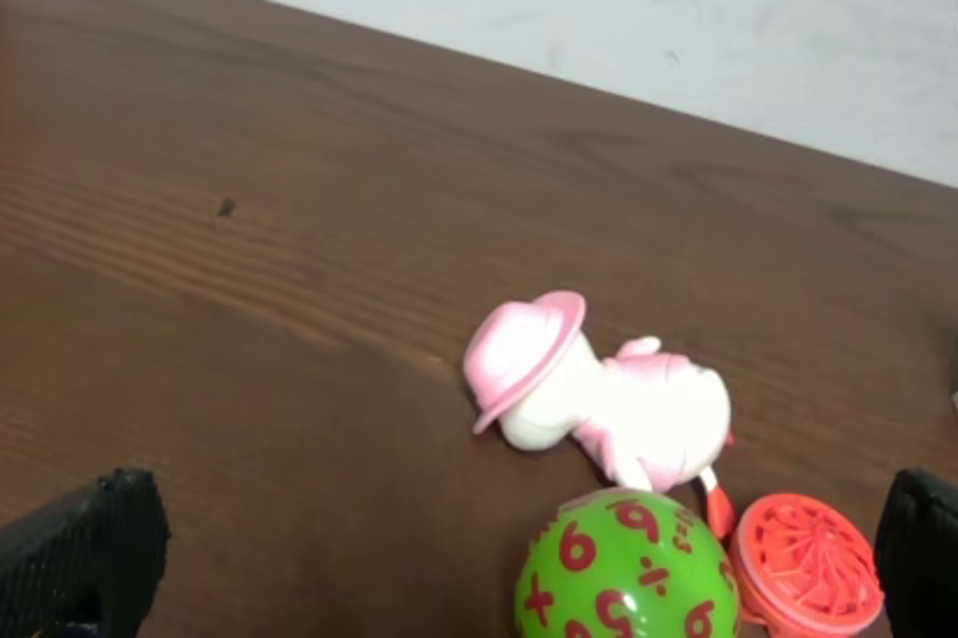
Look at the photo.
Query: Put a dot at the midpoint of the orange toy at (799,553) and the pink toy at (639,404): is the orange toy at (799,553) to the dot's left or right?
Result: Right
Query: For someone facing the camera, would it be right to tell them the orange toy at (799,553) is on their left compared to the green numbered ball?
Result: Yes
